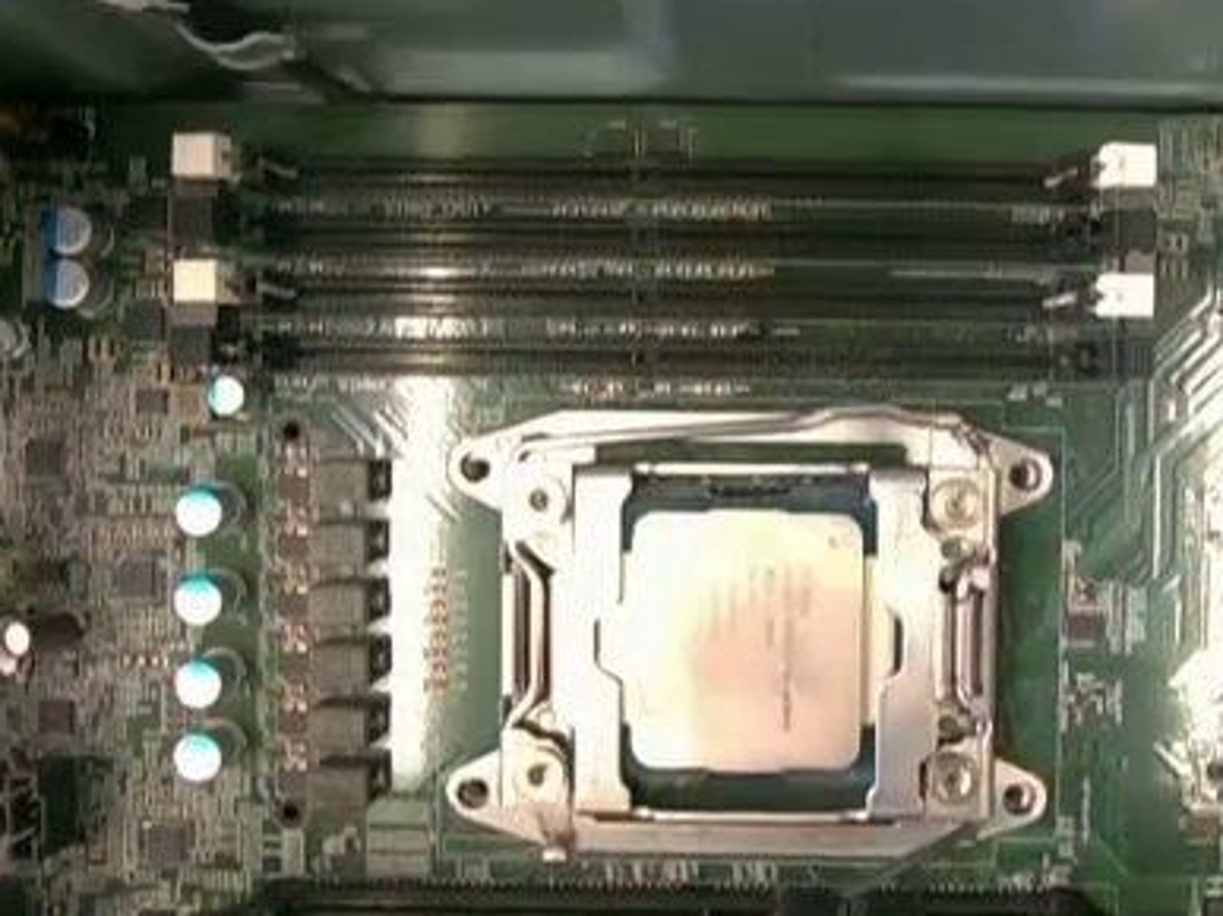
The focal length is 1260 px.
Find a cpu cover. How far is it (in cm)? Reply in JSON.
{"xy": [949, 642], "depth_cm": 21.0}
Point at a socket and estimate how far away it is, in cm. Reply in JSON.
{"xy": [750, 642], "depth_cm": 20.7}
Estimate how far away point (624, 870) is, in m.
0.22
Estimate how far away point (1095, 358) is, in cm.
20.4
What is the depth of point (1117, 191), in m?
0.20
